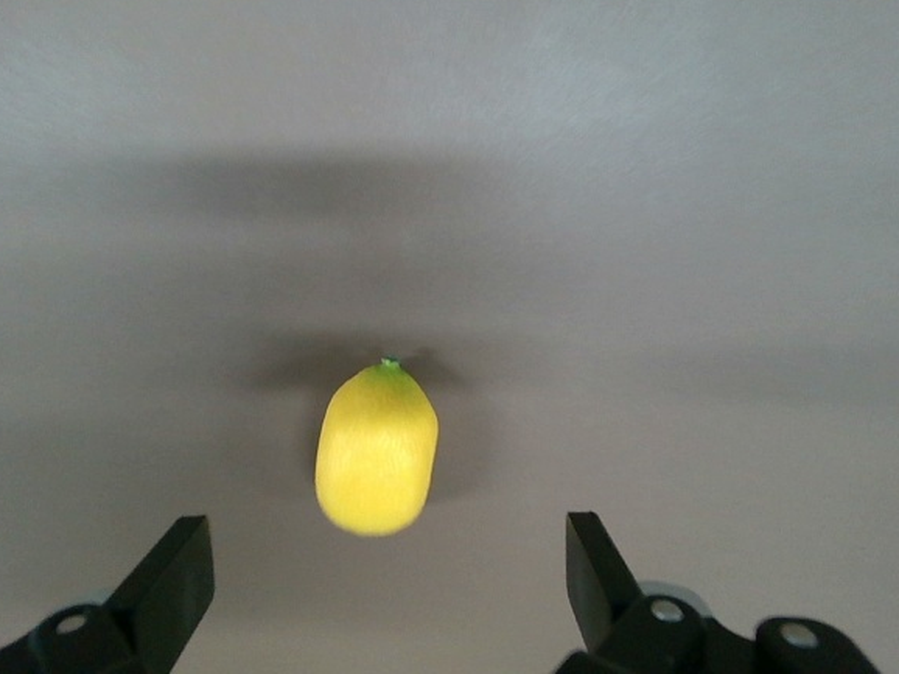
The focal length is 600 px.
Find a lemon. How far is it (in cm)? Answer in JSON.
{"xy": [378, 449], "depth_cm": 27.2}
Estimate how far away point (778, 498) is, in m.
0.33
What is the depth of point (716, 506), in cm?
33.0
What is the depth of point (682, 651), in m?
0.09
